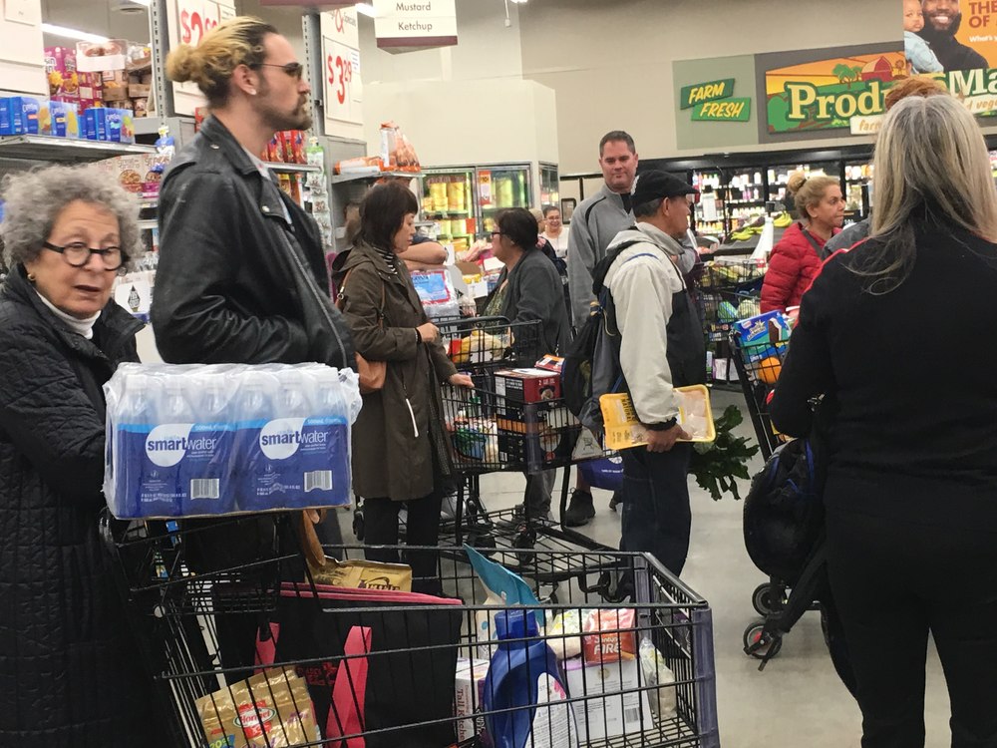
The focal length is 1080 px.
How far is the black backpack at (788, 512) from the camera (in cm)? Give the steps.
Edges: (792, 439), (792, 587)
Real size ≈ 36.8 cm
Size in pixels = 587 - 439 = 148 px
Distance = focal length × real size / size in pixels = 1080 × 36.8 / 148 = 268.5 cm
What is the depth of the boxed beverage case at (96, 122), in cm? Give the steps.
Edges: (95, 107), (95, 140)
Real size ≈ 14.6 cm
Size in pixels = 140 - 107 = 33 px
Distance = focal length × real size / size in pixels = 1080 × 14.6 / 33 = 477.8 cm
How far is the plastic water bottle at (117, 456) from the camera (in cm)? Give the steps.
Edges: (131, 362), (117, 519)
Real size ≈ 21.3 cm
Size in pixels = √((131 - 117)² + (519 - 362)²) = 158 px
Distance = focal length × real size / size in pixels = 1080 × 21.3 / 158 = 145.6 cm
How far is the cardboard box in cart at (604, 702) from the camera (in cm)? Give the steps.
Edges: (578, 659), (595, 742)
Real size ≈ 15.2 cm
Size in pixels = √((595 - 578)² + (742 - 659)²) = 85 px
Distance = focal length × real size / size in pixels = 1080 × 15.2 / 85 = 193.1 cm
